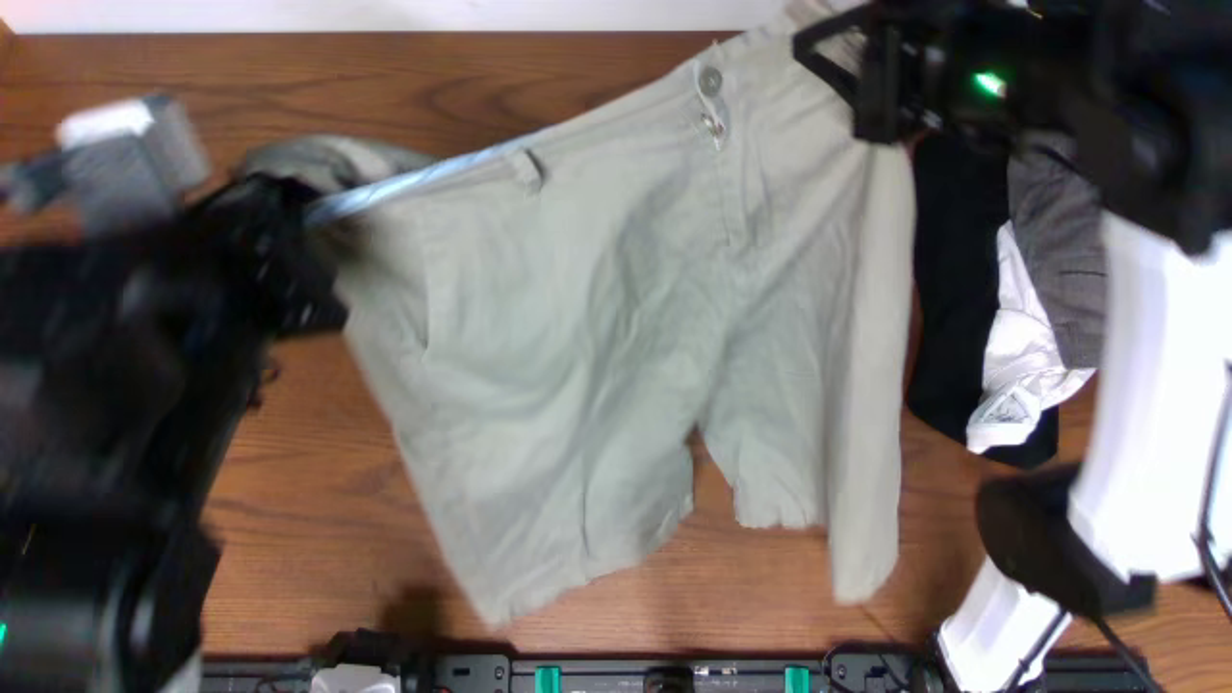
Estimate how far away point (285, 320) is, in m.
0.425
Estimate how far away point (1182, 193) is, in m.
0.329
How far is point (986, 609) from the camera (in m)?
0.606
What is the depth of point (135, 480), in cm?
33.5
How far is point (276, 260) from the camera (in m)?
0.391
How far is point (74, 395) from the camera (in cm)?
29.1
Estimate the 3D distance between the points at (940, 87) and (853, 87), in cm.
6.5
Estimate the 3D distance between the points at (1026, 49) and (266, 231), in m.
0.355
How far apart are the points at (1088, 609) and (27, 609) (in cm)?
45.6
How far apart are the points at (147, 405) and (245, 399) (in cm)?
7.2
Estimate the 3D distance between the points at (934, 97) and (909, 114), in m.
0.014
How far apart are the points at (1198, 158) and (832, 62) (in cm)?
23.6
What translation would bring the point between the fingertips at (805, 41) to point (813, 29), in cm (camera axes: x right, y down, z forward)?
0.1, -0.1, -1.6
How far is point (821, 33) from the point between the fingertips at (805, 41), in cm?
2.1
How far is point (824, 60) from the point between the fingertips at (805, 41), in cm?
2.4
